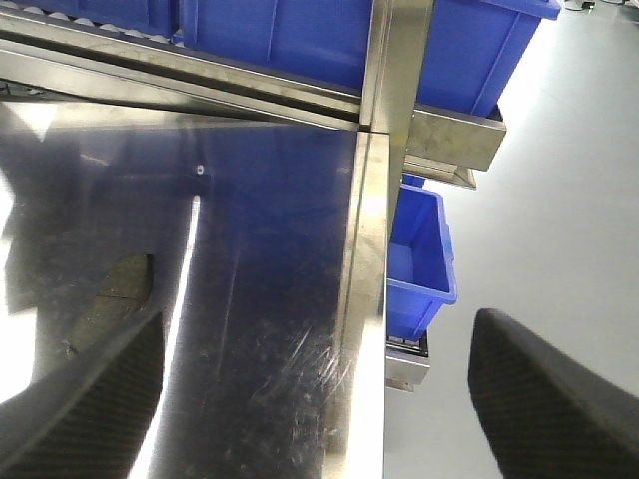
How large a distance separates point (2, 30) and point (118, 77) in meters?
0.18

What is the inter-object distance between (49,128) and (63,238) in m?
0.21

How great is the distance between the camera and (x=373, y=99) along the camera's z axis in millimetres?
606

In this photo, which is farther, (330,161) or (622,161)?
(622,161)

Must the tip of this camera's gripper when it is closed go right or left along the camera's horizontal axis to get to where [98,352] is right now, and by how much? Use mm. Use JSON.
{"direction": "left", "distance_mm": 42}

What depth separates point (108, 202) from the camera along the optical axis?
494 mm

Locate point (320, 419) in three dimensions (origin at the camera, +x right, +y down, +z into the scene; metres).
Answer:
(0.001, 0.133, 0.334)

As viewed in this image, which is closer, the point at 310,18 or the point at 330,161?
the point at 330,161

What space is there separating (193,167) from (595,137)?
2168 millimetres

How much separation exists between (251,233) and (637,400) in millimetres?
409

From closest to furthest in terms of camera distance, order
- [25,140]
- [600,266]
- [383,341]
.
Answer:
1. [383,341]
2. [25,140]
3. [600,266]

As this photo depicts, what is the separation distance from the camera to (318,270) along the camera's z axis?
43.8 centimetres

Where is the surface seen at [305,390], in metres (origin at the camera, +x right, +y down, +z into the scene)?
(-0.010, 0.119, 0.349)

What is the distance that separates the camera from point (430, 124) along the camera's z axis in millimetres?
667

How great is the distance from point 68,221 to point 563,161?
2019mm

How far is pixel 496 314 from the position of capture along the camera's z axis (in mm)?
114

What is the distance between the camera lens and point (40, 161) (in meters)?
0.54

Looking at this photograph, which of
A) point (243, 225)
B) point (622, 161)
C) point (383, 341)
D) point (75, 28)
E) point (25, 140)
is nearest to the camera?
point (383, 341)

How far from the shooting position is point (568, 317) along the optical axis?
55.46 inches

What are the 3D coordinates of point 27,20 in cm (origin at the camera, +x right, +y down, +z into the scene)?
(-37.9, -26.2, 64.7)

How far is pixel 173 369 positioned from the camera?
0.35 m

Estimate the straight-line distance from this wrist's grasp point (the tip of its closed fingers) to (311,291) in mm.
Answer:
301

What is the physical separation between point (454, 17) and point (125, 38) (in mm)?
425

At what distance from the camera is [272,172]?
553 millimetres

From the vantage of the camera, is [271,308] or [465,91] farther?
[465,91]

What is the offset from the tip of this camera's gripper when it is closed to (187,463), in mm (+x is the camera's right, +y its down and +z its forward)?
(-82, 120, 187)

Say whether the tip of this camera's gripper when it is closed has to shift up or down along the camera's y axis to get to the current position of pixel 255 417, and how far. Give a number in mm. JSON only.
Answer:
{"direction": "down", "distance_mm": 101}
